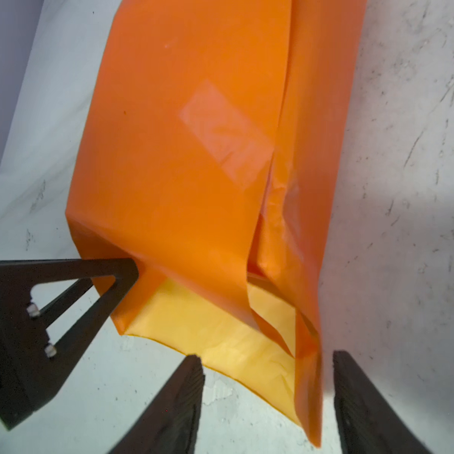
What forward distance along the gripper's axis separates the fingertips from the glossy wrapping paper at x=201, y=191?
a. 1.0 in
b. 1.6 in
b
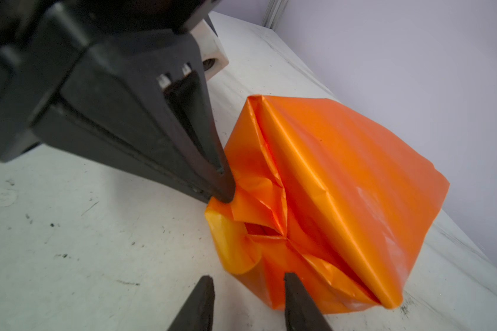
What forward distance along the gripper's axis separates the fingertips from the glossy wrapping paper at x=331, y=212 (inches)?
0.6 in
